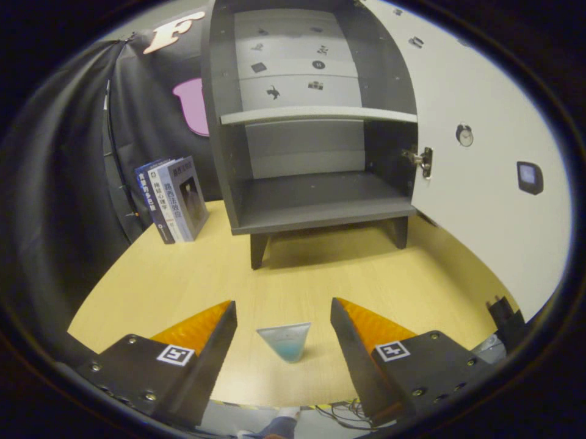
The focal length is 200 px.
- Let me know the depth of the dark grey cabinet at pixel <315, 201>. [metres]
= 0.404
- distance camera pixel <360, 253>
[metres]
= 0.450
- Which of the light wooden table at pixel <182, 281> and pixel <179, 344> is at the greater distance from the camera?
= light wooden table at pixel <182, 281>
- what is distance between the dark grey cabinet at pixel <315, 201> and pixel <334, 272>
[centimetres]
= 17.5
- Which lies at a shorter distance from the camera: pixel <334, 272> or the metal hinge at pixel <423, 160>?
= metal hinge at pixel <423, 160>
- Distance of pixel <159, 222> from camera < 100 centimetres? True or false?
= True.
